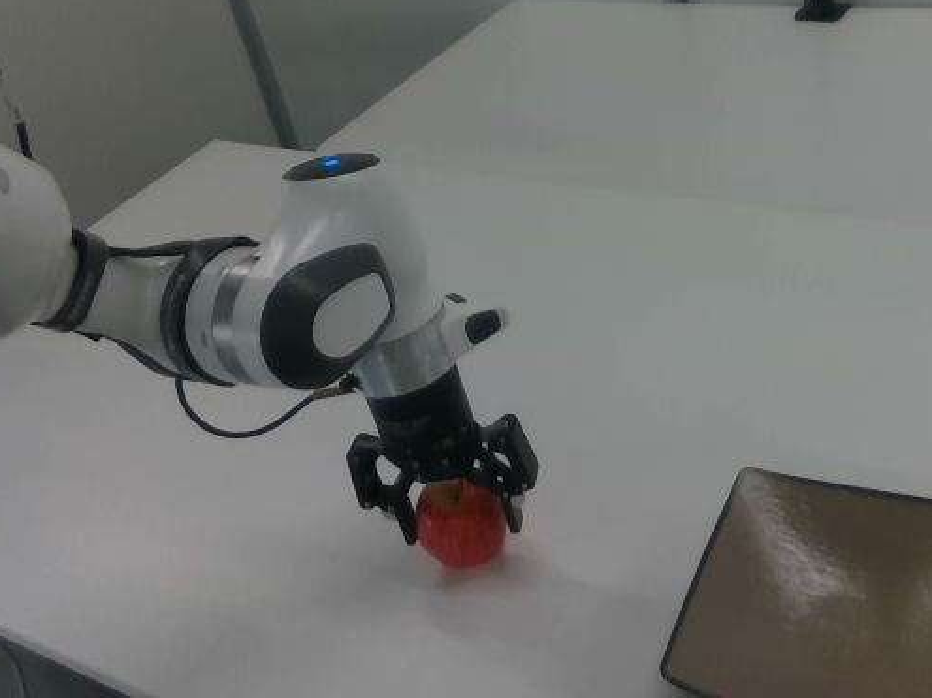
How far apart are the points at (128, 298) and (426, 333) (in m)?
0.21
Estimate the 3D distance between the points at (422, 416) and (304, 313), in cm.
17.1
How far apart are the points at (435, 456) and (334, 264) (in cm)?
22.5
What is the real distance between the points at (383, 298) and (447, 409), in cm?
13.2
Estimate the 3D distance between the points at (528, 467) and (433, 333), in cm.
15.3
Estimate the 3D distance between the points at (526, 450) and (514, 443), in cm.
2.2
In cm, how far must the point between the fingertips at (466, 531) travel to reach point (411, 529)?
4.6
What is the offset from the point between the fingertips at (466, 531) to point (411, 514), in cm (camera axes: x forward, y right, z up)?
0.3, -4.7, 1.4
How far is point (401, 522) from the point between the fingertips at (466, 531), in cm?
5.5
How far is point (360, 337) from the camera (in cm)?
77.4
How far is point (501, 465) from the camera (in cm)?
93.8
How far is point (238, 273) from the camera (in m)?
0.76
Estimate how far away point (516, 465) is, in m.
0.91
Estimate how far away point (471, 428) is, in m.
0.91
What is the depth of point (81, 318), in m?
0.74
